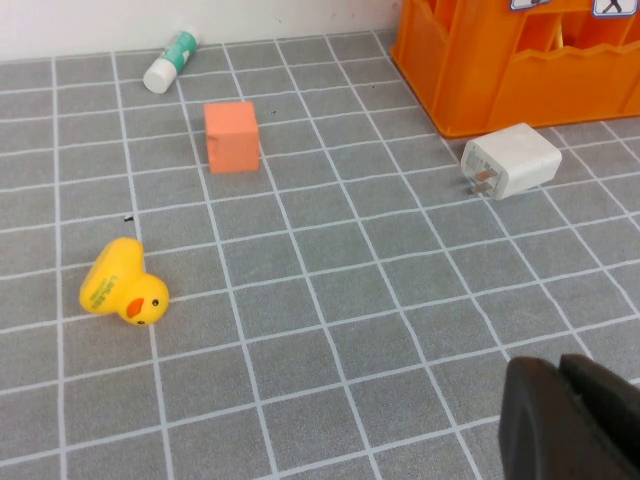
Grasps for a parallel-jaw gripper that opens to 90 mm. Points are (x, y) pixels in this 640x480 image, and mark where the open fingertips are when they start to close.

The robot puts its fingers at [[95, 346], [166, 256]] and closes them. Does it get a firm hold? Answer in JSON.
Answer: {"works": true}

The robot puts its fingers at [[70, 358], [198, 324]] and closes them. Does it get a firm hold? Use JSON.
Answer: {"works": false, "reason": "misses"}

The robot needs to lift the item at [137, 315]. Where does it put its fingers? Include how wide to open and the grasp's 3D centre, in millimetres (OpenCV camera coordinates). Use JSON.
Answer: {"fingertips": [[63, 317], [185, 285]], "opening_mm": 69, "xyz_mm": [-111, 30, 353]}

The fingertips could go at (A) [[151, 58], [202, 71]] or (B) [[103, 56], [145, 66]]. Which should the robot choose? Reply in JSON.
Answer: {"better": "A", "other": "misses"}

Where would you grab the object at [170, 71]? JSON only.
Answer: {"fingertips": [[145, 62], [201, 77]]}

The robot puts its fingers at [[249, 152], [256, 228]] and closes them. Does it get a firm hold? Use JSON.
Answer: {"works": false, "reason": "finger_hits_object"}

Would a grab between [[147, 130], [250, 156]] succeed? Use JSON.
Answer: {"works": false, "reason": "finger_hits_object"}

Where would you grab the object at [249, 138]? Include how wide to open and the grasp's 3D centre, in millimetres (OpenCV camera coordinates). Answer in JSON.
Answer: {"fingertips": [[192, 151], [270, 146]], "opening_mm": 59, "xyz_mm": [-64, -75, 454]}

